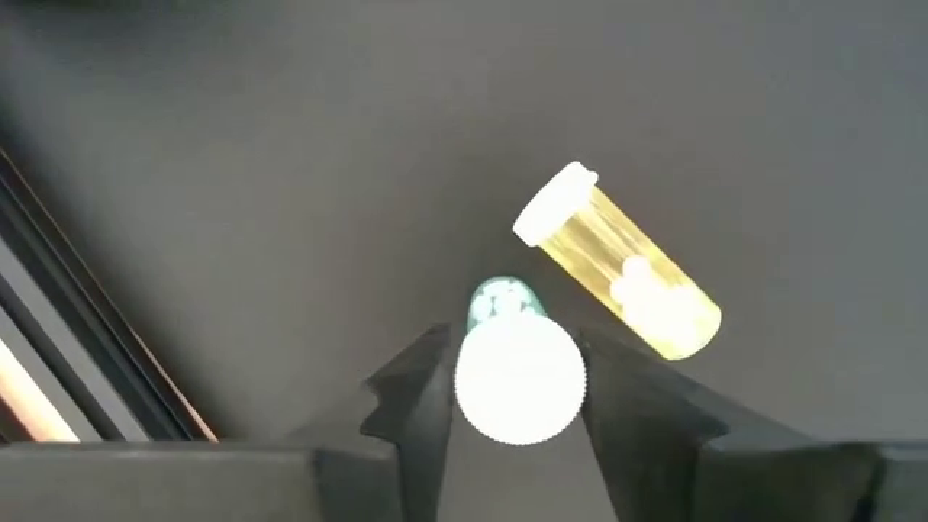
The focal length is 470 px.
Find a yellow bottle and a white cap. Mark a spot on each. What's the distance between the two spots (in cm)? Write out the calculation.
Yellow bottle: pixel (572, 224), depth ≈ 13.2 cm
White cap: pixel (561, 196), depth ≈ 13.3 cm
Difference across the image ≈ 0.8 cm
Depth difference = 13.3 - 13.2 = 0.1 cm
Distance = sqrt(difference across the image^2 + depth difference^2) = sqrt(0.8^2 + 0.1^2) = 0.8 cm
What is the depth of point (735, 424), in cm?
6.0
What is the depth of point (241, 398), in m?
0.15
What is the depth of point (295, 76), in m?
0.14
